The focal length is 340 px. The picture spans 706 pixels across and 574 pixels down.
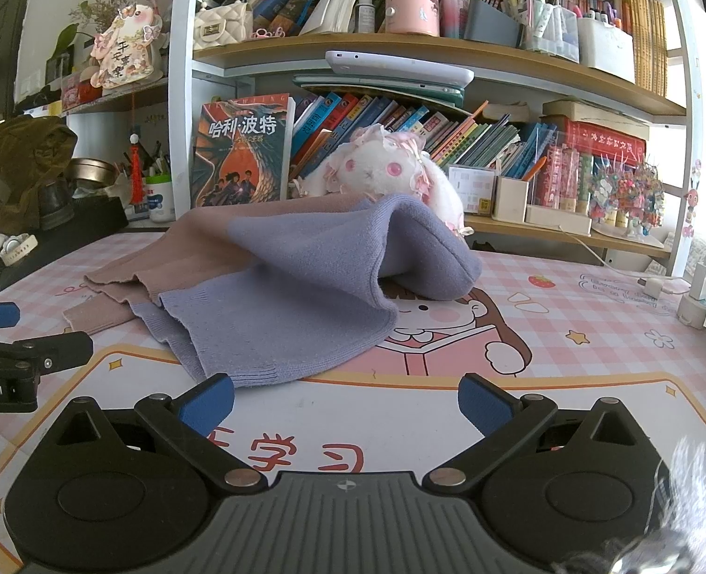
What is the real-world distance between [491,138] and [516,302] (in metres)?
0.331

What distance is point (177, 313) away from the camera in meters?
0.264

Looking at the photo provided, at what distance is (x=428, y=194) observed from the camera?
42.6 cm

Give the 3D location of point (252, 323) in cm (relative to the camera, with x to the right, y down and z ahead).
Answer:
(-8.2, 2.9, 27.6)

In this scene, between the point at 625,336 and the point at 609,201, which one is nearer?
the point at 625,336

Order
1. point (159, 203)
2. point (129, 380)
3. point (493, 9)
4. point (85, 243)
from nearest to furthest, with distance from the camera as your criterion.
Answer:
point (129, 380) < point (493, 9) < point (85, 243) < point (159, 203)

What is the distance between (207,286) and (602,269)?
1.852 feet

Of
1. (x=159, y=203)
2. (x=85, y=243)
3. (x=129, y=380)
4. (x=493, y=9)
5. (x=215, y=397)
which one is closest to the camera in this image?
(x=215, y=397)

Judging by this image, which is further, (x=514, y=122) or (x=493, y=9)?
(x=514, y=122)

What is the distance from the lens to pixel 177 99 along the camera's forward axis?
47.5 centimetres

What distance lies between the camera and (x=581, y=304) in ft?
1.128

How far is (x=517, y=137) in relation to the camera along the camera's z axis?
516 millimetres

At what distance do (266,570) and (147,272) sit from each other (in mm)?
354

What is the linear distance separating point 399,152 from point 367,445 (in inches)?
14.14

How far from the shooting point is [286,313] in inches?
11.52

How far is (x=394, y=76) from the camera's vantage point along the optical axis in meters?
0.451

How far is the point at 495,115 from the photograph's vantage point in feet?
1.745

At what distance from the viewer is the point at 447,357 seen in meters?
0.254

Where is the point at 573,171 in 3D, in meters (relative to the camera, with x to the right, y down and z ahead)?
(0.385, -0.202, 0.498)

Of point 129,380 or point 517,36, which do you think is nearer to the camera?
point 129,380

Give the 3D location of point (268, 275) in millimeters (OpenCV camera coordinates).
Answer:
(-85, -12, 348)

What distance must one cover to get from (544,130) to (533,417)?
60.8 cm

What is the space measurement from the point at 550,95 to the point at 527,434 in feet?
2.381
